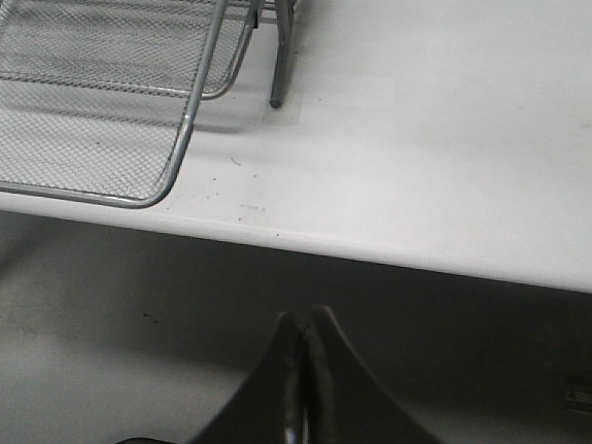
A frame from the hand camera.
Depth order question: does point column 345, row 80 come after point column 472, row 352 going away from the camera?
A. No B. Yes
A.
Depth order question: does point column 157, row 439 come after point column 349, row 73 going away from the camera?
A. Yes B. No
A.
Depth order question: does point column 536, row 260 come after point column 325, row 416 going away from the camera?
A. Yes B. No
A.
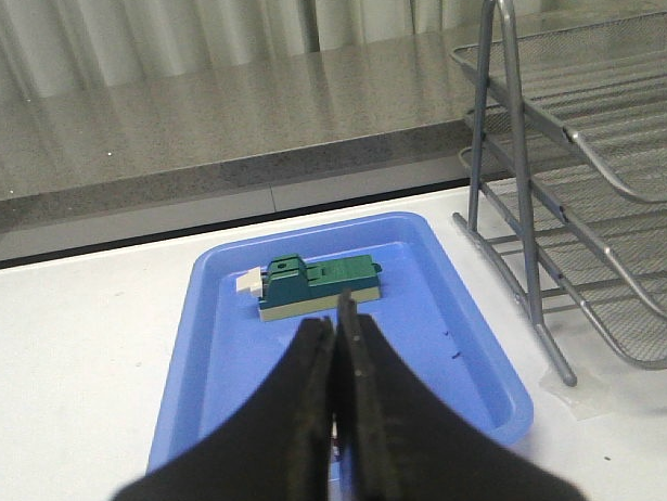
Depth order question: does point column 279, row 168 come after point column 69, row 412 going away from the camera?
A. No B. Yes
B.
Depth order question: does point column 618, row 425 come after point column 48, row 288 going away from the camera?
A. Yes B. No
B.
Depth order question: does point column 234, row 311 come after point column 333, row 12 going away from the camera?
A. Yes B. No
B.
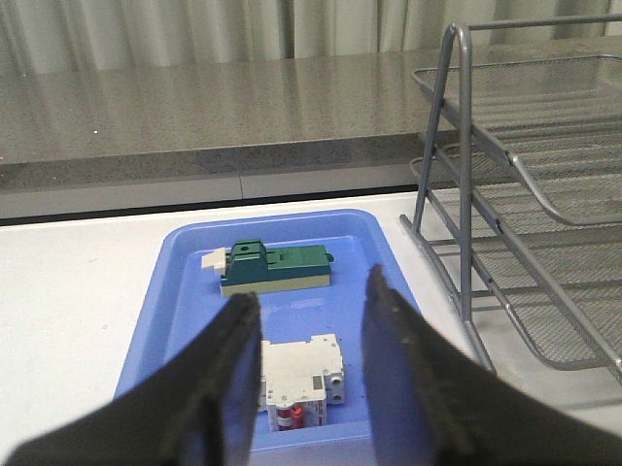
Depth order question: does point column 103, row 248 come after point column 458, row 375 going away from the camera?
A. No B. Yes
B.
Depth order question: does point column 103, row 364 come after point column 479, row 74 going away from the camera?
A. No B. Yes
A.
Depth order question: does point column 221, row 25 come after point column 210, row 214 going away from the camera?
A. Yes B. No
A.
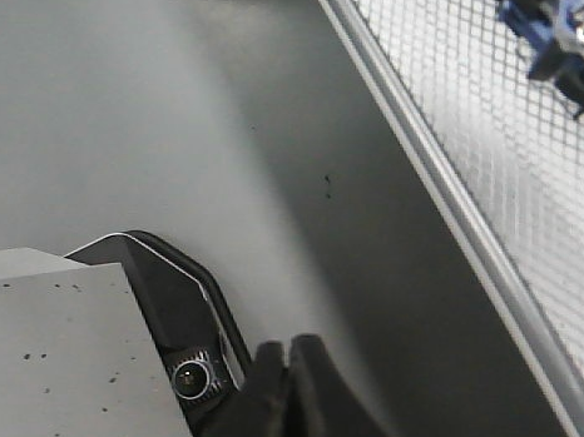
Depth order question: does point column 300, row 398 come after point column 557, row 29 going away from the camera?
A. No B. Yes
A.
